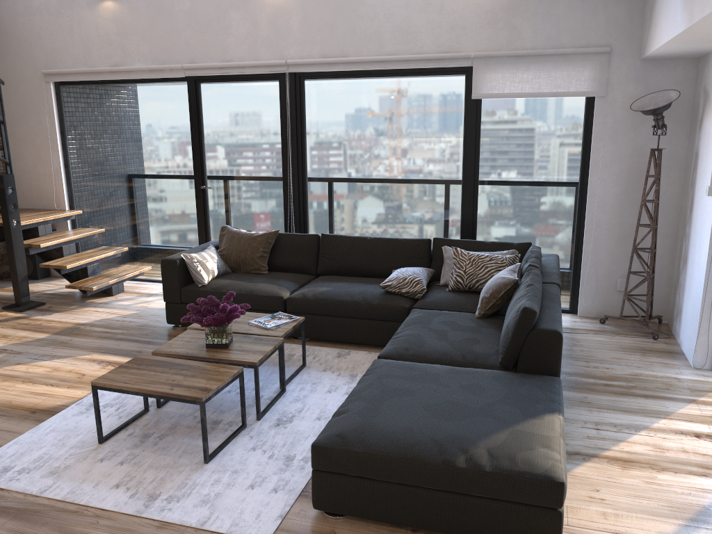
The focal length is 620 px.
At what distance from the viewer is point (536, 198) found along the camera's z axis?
17.0ft

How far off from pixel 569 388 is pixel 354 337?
1.53m

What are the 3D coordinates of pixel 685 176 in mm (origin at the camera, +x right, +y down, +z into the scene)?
(2523, -768, 4724)

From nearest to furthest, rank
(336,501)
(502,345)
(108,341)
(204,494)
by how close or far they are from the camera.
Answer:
(336,501), (204,494), (502,345), (108,341)

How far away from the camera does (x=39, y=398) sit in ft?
12.3

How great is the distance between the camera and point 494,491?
231cm

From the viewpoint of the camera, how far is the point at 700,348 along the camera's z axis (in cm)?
408

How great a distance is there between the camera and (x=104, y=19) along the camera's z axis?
588 centimetres

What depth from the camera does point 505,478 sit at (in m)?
2.30

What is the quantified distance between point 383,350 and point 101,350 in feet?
7.44

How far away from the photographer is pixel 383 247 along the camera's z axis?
5.08m

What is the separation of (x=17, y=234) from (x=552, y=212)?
4.66 metres

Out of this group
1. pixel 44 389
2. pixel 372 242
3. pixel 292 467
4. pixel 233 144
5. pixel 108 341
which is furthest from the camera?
pixel 233 144

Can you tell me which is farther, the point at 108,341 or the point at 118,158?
the point at 118,158

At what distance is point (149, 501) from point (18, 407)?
57.1 inches

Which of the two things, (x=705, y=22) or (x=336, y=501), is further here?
(x=705, y=22)

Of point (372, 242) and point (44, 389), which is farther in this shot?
point (372, 242)

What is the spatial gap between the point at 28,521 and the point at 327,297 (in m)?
2.46

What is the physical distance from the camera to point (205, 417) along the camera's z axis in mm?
2956

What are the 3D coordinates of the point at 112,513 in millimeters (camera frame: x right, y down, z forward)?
(-1041, 1015, 2640)

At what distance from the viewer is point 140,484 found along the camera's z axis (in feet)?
9.30

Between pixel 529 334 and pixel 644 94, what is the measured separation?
2.62 metres

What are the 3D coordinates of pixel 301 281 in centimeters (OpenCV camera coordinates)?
(-45, 4, 508)
